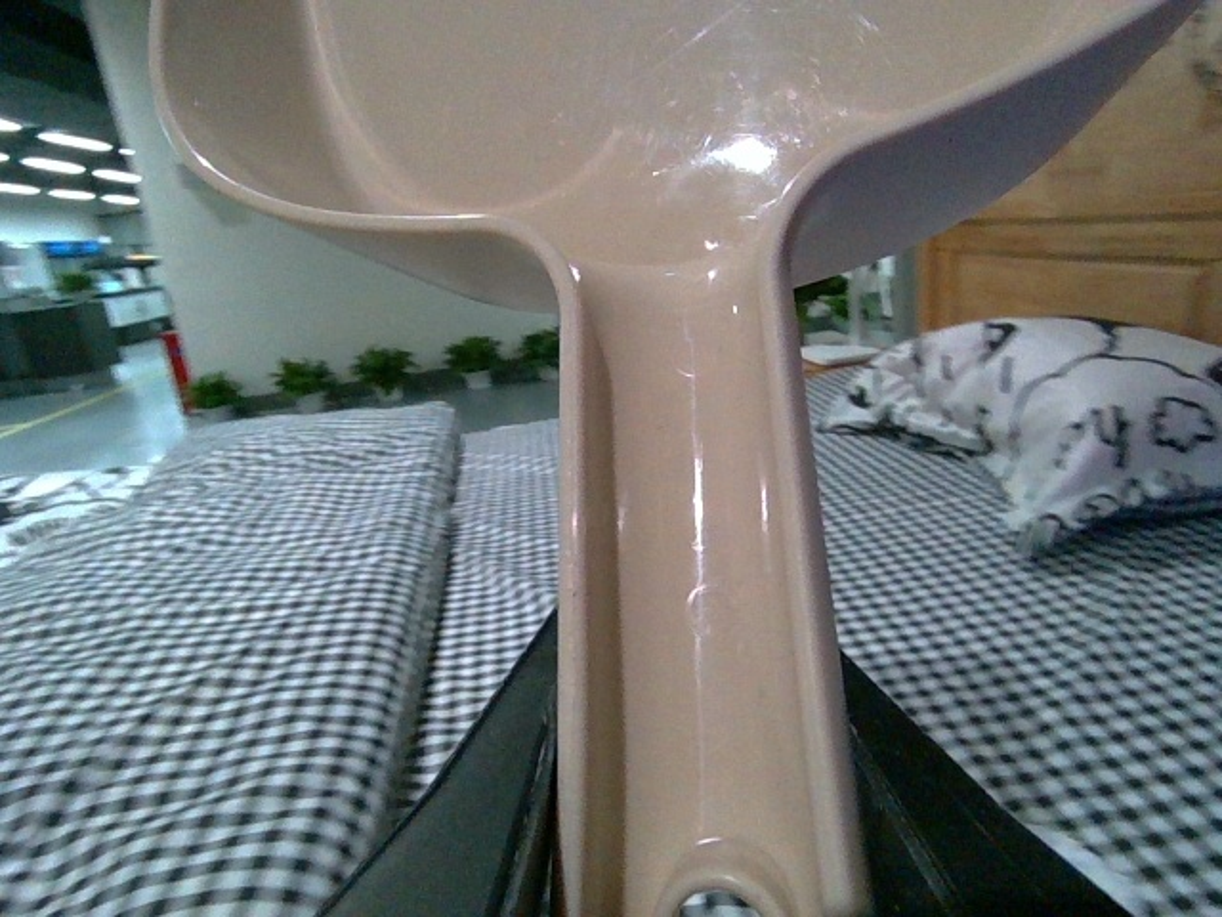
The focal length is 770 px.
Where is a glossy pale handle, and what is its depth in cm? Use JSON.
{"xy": [701, 707], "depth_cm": 8.2}
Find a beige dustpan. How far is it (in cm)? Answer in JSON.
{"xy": [642, 170], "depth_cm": 16.8}
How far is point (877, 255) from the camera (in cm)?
12.1
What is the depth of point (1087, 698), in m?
0.57
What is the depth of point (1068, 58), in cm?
8.8
